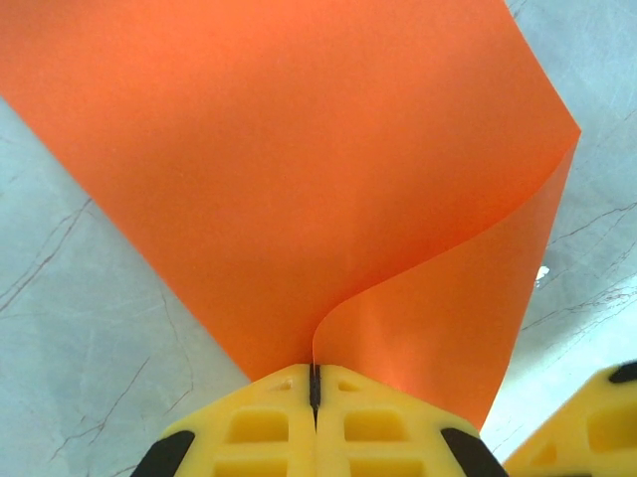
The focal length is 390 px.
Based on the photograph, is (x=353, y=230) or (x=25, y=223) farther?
(x=353, y=230)

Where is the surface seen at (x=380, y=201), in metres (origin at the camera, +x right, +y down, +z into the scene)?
(0.016, -0.009, 0.091)

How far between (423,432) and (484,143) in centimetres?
7.0

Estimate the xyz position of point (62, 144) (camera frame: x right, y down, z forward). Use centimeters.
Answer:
(-4.4, -1.7, 6.8)

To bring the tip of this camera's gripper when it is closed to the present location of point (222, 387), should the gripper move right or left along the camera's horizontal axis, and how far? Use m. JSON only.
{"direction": "left", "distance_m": 0.021}

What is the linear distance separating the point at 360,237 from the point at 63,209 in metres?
0.060

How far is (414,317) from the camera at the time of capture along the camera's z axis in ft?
0.325

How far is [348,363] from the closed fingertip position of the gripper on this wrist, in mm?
10

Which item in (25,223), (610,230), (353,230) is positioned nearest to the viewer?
(25,223)

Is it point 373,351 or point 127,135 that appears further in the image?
point 373,351

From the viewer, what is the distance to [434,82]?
0.291 ft

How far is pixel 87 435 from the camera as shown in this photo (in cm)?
8.0

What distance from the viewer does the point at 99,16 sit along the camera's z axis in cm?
6.5

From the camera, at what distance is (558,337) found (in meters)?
0.122

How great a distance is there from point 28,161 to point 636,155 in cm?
15.5

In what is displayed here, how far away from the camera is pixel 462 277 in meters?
0.102

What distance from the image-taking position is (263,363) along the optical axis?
89 millimetres

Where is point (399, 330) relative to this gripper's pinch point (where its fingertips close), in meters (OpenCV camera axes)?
(0.021, -0.012, 0.005)

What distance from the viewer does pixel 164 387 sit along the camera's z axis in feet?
0.272

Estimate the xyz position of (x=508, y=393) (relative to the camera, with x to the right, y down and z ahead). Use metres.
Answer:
(0.060, 0.047, 0.119)

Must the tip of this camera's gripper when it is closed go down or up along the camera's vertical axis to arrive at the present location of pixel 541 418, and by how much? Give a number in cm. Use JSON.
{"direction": "down", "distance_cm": 2.4}

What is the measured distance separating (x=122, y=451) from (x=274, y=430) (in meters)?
0.037

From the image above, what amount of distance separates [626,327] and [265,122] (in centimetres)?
14.0

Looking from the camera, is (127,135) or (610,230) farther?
(610,230)

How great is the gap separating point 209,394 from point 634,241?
136 millimetres

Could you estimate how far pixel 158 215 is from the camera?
0.075 metres

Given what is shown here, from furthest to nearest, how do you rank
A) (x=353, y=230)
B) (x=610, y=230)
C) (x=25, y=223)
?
(x=610, y=230) > (x=353, y=230) > (x=25, y=223)
